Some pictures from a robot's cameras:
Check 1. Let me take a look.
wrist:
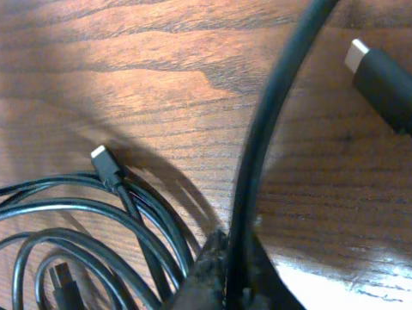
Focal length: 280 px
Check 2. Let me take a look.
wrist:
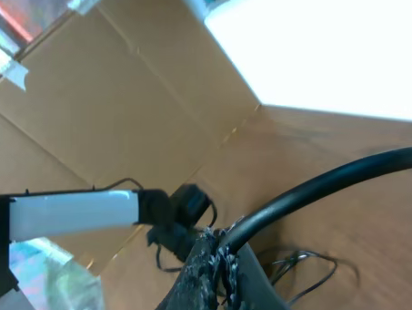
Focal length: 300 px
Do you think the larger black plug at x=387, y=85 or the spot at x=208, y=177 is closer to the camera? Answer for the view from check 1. larger black plug at x=387, y=85
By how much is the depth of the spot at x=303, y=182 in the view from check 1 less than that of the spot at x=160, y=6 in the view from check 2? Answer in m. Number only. 0.762
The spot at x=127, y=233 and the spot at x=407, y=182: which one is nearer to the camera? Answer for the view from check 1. spot at x=407, y=182
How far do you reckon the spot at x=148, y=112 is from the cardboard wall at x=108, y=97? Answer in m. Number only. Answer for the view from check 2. 0.125
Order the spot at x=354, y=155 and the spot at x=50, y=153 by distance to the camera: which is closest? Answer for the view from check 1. spot at x=354, y=155
